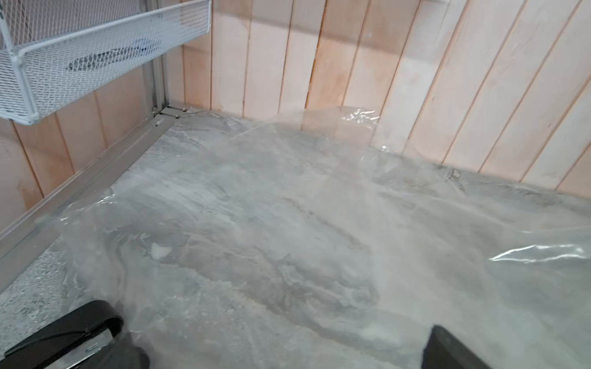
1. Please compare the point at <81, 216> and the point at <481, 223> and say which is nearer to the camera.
point at <81, 216>
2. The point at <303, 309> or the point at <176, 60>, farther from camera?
point at <176, 60>
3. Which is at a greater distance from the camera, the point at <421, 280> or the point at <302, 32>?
point at <302, 32>
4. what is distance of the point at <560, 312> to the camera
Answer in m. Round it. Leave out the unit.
0.32
